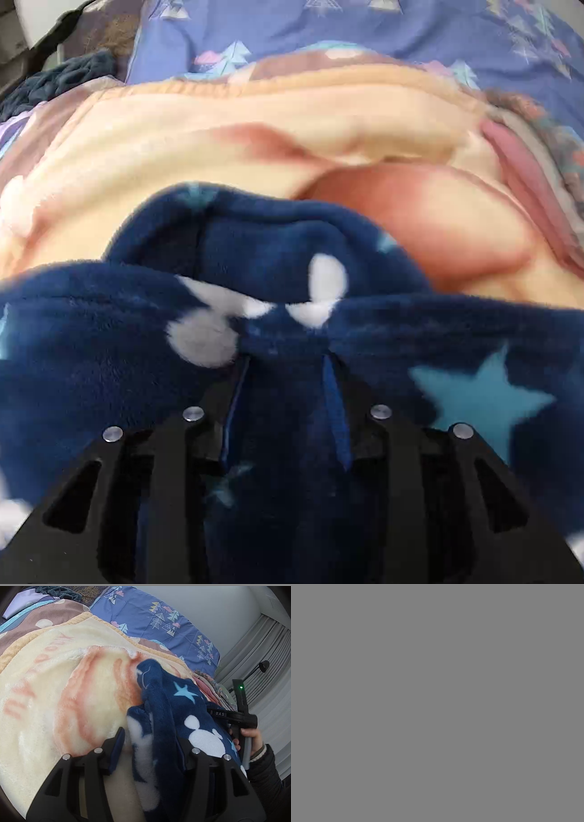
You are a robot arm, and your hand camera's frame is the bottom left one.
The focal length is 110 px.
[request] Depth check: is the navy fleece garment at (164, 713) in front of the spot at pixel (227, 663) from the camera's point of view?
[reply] Yes.
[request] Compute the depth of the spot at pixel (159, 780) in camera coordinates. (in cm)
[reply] Around 7.0 centimeters.
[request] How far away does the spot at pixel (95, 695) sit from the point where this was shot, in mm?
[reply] 120 millimeters, roughly.
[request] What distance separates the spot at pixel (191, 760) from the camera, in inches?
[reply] Looks like 2.6 inches.
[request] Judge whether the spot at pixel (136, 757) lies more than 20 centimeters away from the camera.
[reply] No.
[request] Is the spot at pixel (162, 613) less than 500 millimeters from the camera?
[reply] No.
